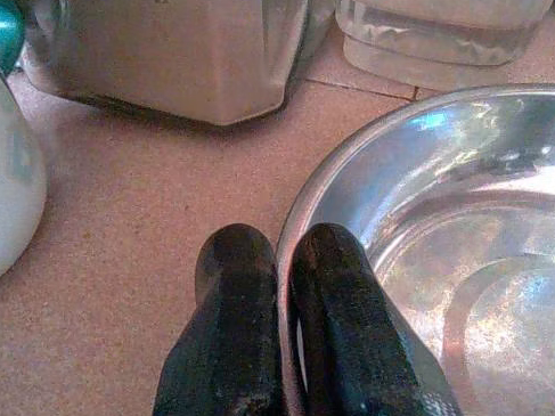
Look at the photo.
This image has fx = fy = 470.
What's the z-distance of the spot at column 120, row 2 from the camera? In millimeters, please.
129 mm
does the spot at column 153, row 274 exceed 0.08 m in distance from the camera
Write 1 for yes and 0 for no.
1
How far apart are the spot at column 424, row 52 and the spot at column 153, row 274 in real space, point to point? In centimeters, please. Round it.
14 cm
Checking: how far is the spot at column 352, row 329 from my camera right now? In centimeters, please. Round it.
7 cm
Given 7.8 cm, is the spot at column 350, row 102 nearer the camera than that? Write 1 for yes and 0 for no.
0
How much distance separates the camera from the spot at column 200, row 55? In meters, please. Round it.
0.14 m
